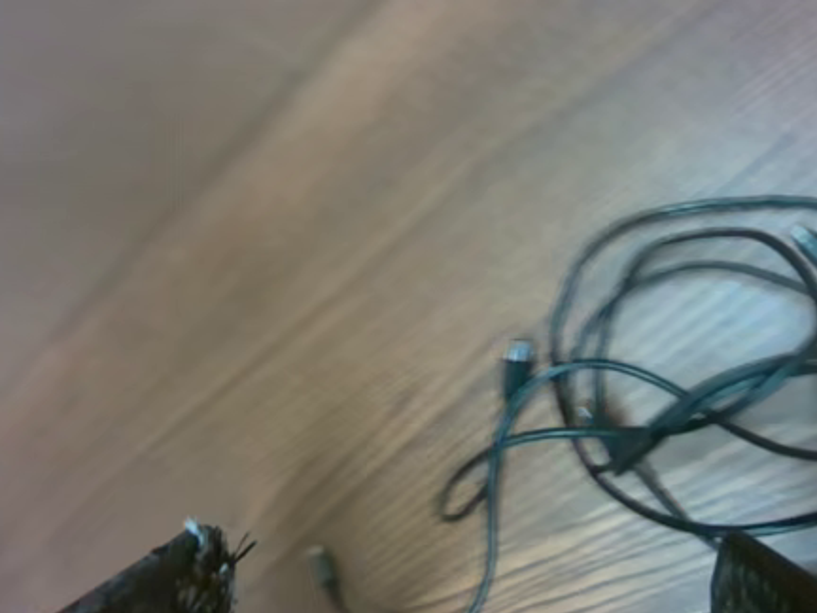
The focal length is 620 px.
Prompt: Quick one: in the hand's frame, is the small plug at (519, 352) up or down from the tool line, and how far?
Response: Down 9.1 centimetres

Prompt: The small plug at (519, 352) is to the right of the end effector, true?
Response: Yes

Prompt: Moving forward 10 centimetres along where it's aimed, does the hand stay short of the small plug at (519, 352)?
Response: Yes

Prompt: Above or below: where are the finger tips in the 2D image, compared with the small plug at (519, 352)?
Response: Below

